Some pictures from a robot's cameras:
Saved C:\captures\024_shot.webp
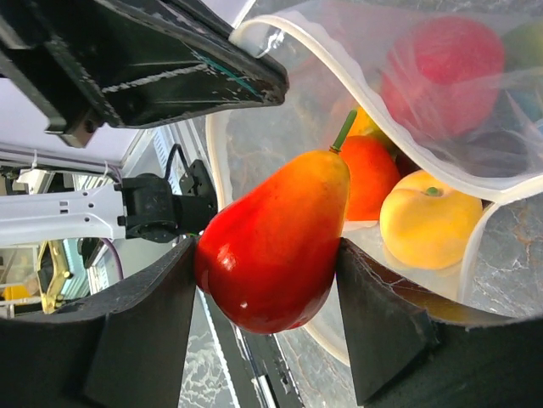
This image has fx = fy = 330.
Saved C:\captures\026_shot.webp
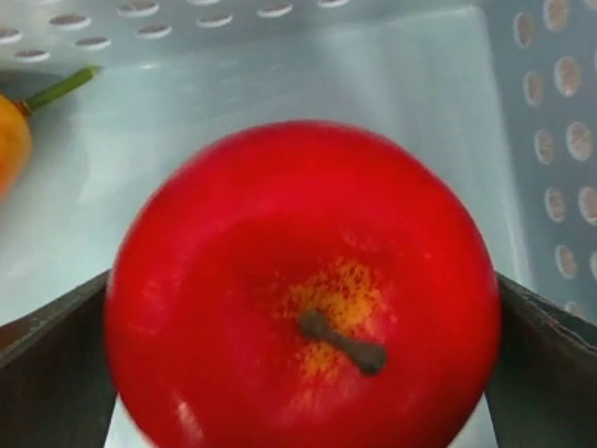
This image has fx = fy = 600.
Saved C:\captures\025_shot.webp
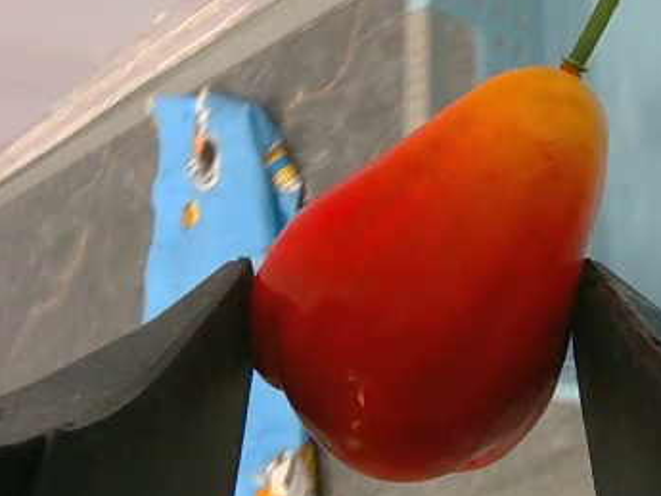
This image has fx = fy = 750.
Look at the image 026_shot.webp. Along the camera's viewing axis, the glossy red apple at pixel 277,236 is 95 mm out.
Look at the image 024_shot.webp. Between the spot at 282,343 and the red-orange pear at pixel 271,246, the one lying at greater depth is the spot at 282,343.
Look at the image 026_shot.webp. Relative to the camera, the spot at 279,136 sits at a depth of 103 mm.
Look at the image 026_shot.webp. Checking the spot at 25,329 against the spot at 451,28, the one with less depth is the spot at 25,329.
